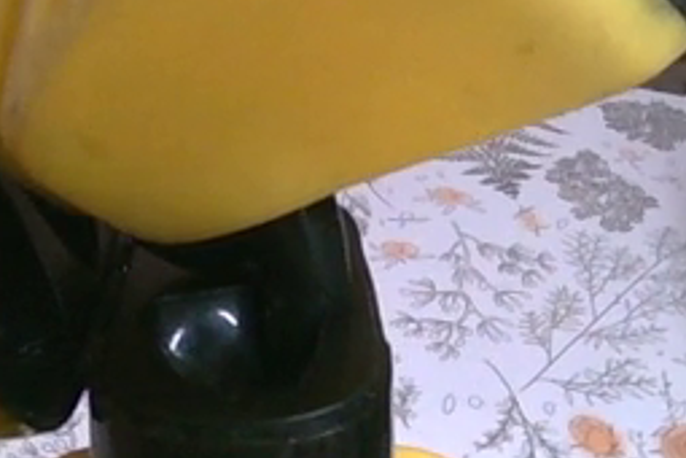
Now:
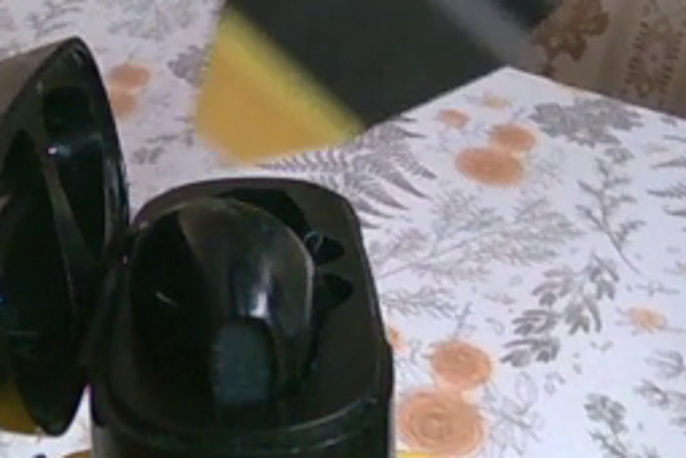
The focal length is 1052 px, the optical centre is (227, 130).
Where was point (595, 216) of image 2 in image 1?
hidden
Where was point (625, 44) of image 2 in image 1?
out of view
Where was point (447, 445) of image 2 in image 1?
hidden
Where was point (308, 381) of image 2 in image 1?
on the gripper
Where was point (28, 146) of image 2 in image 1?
on the gripper
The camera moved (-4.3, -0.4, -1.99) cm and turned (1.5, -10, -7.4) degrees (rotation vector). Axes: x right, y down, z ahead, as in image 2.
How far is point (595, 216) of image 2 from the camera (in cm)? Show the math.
Match in image 1: hidden, so can't triangulate
Estimated depth: about 58.6 cm
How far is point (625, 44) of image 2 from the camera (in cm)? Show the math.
Match in image 1: out of view, so can't triangulate
Estimated depth: about 75.4 cm
